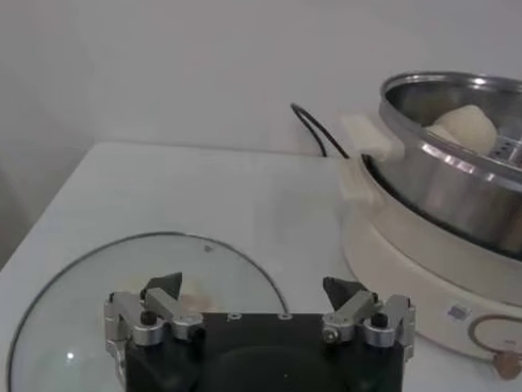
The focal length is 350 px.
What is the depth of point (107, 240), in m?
0.475
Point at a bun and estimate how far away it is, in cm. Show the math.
Pixel: (462, 127)
Edges: (442, 114), (497, 139)
Span in the image = √((497 − 442)² + (139 − 114)²) = 60 px
True span ≈ 7.0 cm
Distance = focal length × true span / span in the image = 350 × 7.0 / 60 = 40.8 cm
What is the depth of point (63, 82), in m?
0.616
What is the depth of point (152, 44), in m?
0.580
